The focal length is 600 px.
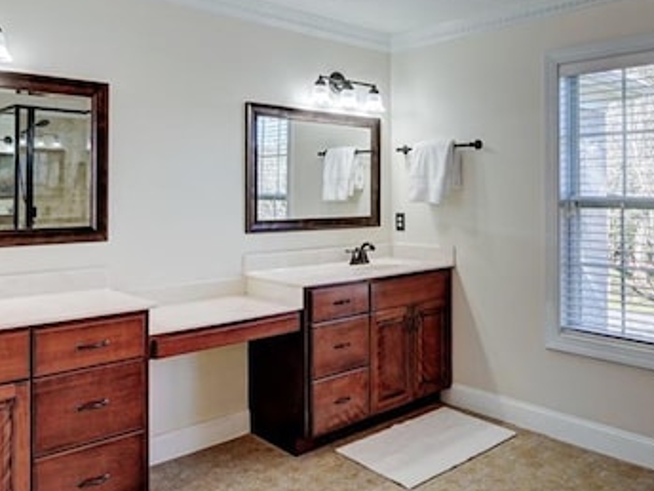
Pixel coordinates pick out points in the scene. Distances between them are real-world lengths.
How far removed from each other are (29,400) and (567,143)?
112 inches

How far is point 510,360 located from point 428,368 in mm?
524

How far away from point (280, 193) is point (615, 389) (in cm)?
222

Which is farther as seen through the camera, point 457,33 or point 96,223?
point 457,33

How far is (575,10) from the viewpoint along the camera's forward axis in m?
3.14

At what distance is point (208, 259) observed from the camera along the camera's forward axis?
11.3 feet

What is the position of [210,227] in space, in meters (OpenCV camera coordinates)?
(-0.64, -0.11, 3.44)

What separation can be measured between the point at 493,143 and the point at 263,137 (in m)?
1.40

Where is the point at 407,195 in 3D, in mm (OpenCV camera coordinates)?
(579, -358, 4166)

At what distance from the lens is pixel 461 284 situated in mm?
3860

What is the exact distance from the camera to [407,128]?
414 centimetres

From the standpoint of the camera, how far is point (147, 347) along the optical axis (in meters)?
2.66

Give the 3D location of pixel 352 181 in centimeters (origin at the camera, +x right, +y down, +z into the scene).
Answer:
(19, -44, 408)

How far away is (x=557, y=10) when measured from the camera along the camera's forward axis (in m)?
3.21

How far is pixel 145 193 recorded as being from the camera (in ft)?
10.5

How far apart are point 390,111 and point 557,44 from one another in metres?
1.33

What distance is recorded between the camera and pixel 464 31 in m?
3.70

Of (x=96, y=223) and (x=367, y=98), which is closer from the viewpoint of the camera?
(x=96, y=223)

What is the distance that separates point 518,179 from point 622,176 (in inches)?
24.5

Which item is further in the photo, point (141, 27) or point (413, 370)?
point (413, 370)

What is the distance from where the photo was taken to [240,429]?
3567mm
